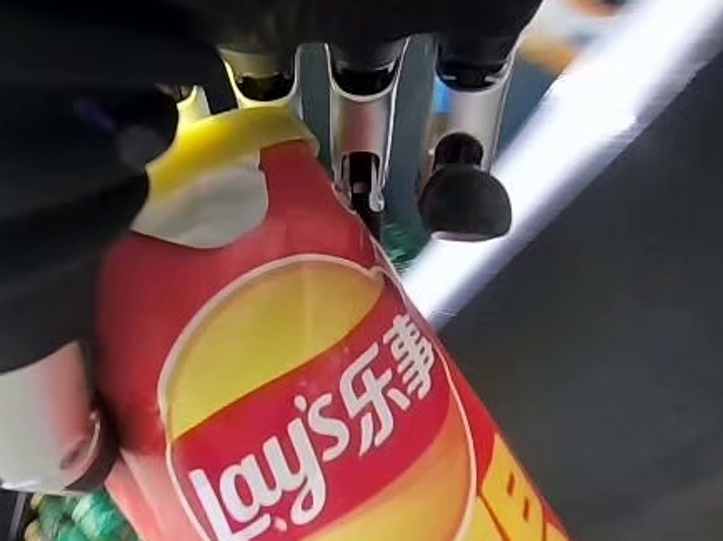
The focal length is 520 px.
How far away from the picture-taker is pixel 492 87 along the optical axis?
11.6 cm

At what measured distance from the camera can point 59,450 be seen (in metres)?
0.077

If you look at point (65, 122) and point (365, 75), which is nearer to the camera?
point (65, 122)

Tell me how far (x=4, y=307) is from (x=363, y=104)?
0.293ft

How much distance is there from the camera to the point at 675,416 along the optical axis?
1.684 ft

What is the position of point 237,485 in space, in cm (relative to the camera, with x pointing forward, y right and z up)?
(8.1, -1.9, -3.3)

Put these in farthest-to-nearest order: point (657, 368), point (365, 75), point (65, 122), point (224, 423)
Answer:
point (657, 368), point (365, 75), point (224, 423), point (65, 122)

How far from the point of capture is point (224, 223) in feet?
0.281

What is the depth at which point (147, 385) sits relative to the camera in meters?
0.082

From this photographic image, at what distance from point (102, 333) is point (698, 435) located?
1.857ft

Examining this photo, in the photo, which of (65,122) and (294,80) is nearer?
(65,122)

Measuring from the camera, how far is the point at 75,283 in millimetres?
62

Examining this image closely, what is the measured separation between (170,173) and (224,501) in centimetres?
5.4

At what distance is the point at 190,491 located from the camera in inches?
3.21

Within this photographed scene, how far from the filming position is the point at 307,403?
3.29 inches

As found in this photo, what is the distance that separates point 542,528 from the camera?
10.3 cm

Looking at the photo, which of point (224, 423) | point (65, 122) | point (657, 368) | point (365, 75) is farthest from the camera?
point (657, 368)

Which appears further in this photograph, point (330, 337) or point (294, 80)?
point (294, 80)

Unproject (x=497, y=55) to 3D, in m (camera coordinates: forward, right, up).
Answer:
(0.101, 0.025, 0.041)

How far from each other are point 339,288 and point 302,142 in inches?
1.25

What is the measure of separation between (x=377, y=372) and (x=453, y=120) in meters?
0.068

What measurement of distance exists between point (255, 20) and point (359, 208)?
86 millimetres

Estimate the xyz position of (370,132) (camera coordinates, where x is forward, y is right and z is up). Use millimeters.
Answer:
(135, 2, 36)
